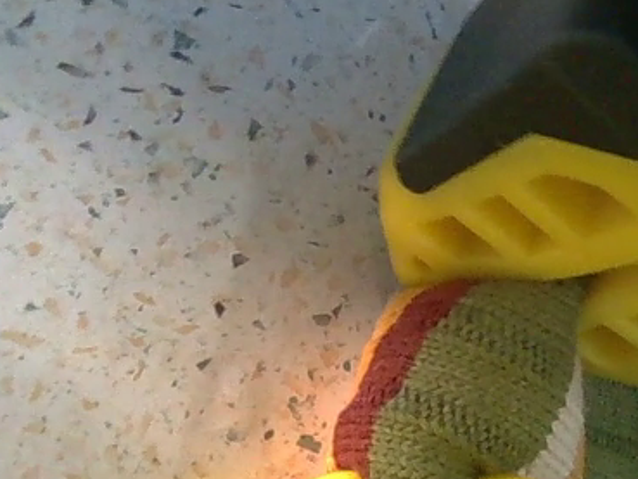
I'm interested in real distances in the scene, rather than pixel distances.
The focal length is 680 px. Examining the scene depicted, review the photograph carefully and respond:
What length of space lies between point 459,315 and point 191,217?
1.79 inches

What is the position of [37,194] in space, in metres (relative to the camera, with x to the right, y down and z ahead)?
(-0.039, -0.006, 0.101)

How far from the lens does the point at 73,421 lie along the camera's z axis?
0.096m

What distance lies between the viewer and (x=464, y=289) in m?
0.092

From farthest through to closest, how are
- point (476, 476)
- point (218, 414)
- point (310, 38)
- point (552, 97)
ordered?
point (310, 38), point (218, 414), point (476, 476), point (552, 97)

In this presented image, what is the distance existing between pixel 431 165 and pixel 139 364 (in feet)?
0.172

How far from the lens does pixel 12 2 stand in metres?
0.107

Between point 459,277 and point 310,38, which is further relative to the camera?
point 310,38

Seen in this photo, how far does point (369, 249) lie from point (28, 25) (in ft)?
0.207

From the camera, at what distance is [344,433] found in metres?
0.092

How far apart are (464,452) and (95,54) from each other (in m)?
0.081

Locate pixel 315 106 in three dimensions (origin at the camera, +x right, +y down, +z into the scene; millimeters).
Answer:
(0, -24, 124)

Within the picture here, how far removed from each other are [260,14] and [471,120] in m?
0.069

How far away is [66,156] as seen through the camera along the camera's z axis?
0.342 feet

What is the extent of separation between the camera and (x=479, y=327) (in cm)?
8.8

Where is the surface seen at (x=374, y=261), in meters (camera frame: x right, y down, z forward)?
(0.010, 0.004, 0.121)

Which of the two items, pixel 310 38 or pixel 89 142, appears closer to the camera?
pixel 89 142

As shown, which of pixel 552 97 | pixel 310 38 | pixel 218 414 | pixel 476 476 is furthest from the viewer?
pixel 310 38

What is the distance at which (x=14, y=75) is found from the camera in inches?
4.11

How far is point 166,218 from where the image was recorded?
108 mm

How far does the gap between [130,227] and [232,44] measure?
3.8 centimetres

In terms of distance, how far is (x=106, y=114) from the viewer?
108 mm

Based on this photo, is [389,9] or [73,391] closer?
[73,391]
